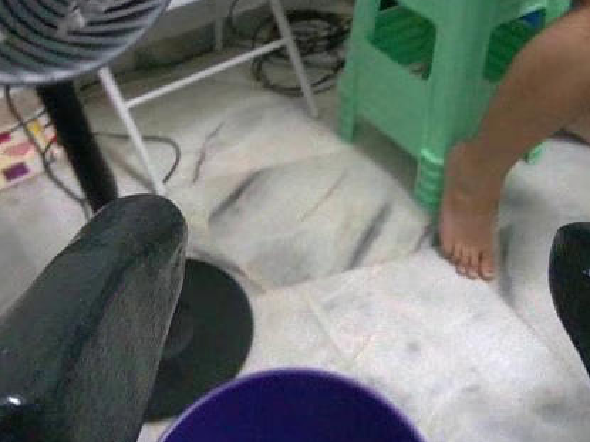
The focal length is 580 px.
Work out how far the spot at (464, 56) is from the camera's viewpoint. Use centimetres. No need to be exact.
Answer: 90
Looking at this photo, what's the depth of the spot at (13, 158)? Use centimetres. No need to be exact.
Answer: 123
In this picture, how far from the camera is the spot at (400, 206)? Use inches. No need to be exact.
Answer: 44
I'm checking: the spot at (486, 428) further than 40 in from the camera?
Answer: No.
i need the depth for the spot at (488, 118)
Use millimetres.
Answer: 837
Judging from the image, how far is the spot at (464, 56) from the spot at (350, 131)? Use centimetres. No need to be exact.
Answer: 36
